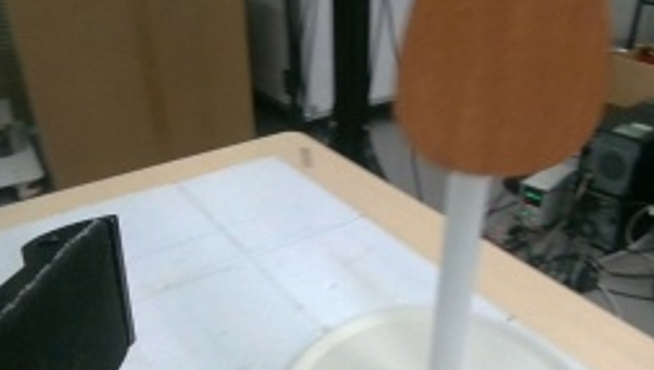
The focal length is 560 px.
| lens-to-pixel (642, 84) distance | 2.3 meters |
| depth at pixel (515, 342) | 0.4 meters |
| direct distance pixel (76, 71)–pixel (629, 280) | 1.8 meters |
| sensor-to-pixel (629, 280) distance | 1.5 meters |
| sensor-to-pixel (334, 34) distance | 1.5 meters |
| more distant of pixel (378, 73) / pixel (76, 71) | pixel (378, 73) |
